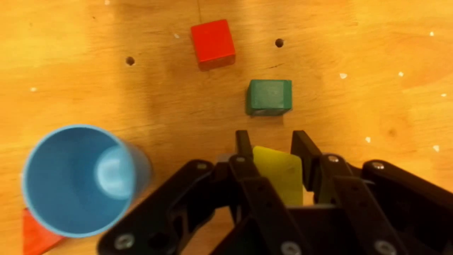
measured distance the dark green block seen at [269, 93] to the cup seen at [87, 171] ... 19cm
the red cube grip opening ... 4cm
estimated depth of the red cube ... 25cm
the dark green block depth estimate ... 23cm
